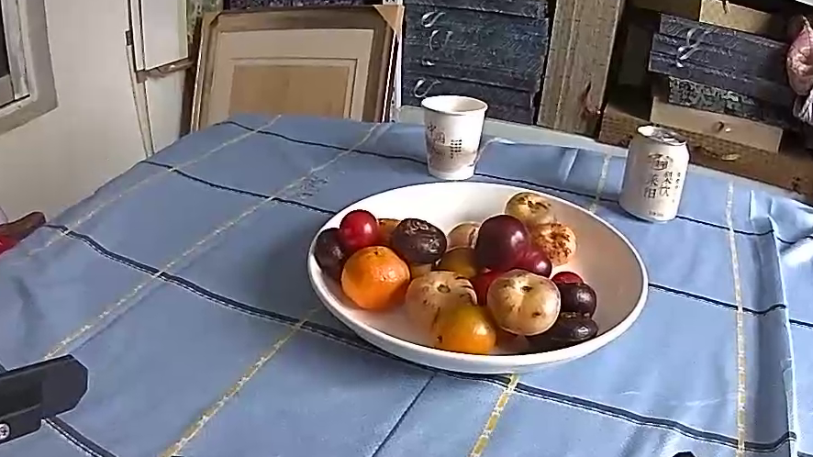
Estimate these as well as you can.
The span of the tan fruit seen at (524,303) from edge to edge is 44mm.
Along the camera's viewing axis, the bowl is 451mm out.
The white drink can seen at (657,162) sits 526mm from the camera.
